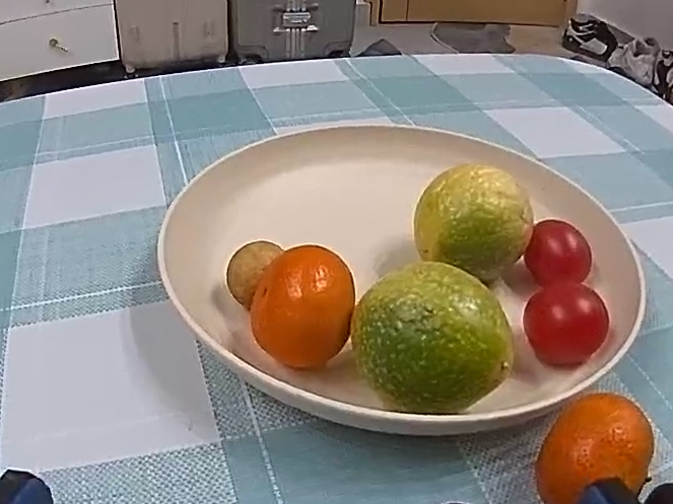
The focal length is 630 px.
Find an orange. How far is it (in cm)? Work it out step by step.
Position in the image: (304, 304)
Edge pixels: (291, 367), (314, 245)
Span in the image = √((314 − 291)² + (367 − 245)²) = 124 px
Actual span ≈ 4.1 cm
Depth = focal length × actual span / span in the image = 630 × 4.1 / 124 = 20.8 cm
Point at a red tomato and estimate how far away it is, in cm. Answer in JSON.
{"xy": [568, 322], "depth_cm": 21.0}
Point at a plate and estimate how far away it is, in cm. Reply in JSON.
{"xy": [342, 190], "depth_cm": 31.2}
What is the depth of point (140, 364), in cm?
22.8
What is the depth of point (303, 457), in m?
0.20
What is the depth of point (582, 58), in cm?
192.2
